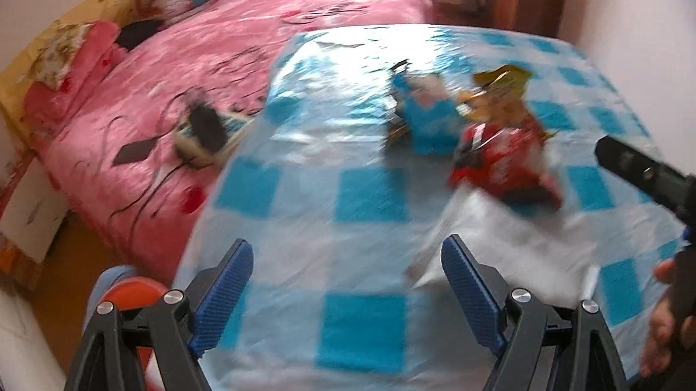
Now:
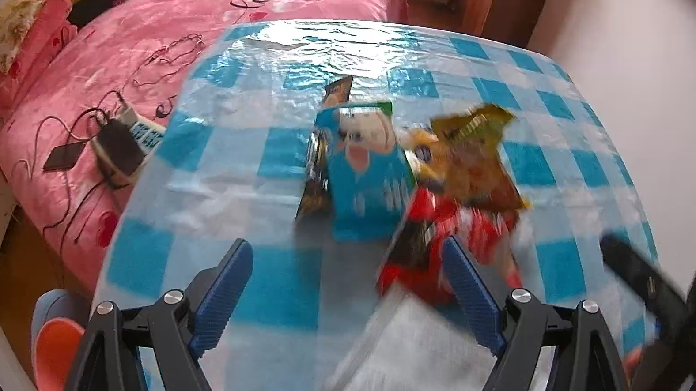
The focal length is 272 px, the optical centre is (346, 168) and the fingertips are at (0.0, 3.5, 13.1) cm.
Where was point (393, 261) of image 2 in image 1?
[459, 168]
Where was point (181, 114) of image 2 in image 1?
[275, 91]
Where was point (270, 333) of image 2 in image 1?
[369, 227]
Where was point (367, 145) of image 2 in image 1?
[429, 94]
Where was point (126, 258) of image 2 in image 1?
[238, 187]
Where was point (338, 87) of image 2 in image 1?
[400, 67]
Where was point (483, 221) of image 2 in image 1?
[517, 132]
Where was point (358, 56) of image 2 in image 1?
[409, 50]
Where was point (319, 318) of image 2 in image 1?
[407, 212]
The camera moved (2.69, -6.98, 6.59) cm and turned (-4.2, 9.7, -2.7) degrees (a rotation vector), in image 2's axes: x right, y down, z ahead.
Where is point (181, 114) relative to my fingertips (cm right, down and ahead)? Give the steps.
Match in image 1: (275, 91)
Lens distortion: significant, but it mostly cancels in the depth
Corrected for the turn = (275, 91) rotated by (4.2, -9.7, 2.7) degrees = (225, 59)
Shift in y = 59 − 114 = -55 px
Pixels from centre = 59 − 168 = -109 px
Depth = (focal length × move down − pixels from centre × move ahead) ÷ shift = (272 × (-6.98) − (-109) × 6.59) ÷ (-55) = (-1898.56 − (-718.31)) ÷ (-55) = -1180.25 ÷ (-55) = 21.5 cm
Right of the camera ≈ -15.3 cm
Down from the camera ≈ -5.0 cm
Offset = (right, down, depth) − fingertips = (-15.3, -5.0, 21.5) − (0.0, 3.5, 13.1) = (-15.3, -8.5, 8.4) cm
Would the fingertips close on that exact spot? no
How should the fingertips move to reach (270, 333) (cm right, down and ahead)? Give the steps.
Match in image 1: (369, 227)
Lens distortion: too large to triangulate
Depth by eye ≈ 13.7 cm
Right of the camera ≈ -4.6 cm
Down from the camera ≈ 9.9 cm
Offset = (right, down, depth) − fingertips = (-4.6, 9.9, 13.7) − (0.0, 3.5, 13.1) = (-4.6, 6.4, 0.6) cm
Would the fingertips close on that exact spot? no
